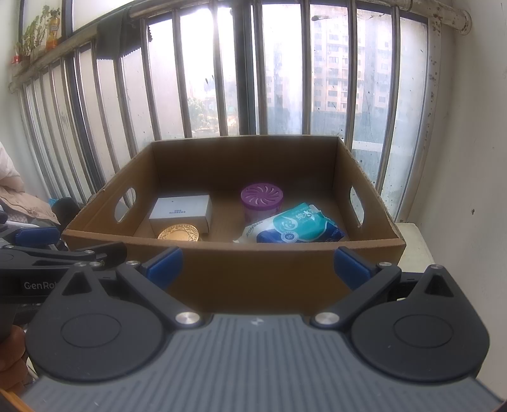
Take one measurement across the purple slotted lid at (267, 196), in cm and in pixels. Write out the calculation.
True size ≈ 7.0 cm
Edges: (241, 198), (283, 195)
Size in the image = √((283 - 241)² + (198 - 195)²) = 42 px
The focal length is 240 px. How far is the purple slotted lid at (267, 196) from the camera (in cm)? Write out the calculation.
Distance = focal length × true size / size in the image = 240 × 7.0 / 42 = 40.0 cm
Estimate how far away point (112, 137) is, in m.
0.731
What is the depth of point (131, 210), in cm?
39.5
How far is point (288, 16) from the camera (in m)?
0.535
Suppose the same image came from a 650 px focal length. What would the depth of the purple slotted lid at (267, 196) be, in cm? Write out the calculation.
Distance = focal length × true size / size in the image = 650 × 7.0 / 42 = 108.3 cm
